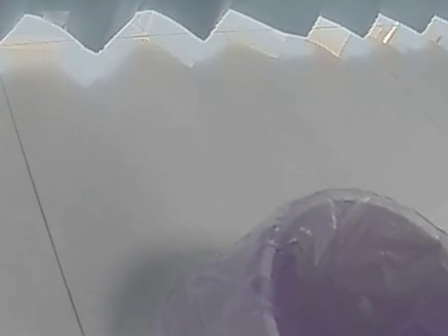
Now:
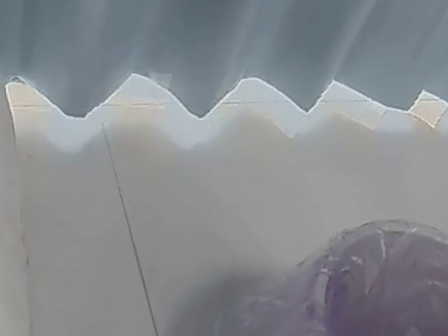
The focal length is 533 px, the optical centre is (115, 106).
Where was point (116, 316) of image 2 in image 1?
[18, 255]
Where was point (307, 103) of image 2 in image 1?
[204, 32]
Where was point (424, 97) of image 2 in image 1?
[322, 23]
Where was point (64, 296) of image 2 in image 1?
out of view
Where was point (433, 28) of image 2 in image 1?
out of view
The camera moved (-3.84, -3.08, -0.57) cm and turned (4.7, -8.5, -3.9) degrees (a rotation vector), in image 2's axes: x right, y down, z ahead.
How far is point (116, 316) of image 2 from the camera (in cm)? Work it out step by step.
Same point in image 1: (18, 255)
Lens distortion: too large to triangulate
Depth ≈ 60.6 cm
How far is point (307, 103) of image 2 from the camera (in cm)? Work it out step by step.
Same point in image 1: (204, 32)
Lens distortion: too large to triangulate
Depth ≈ 90.4 cm
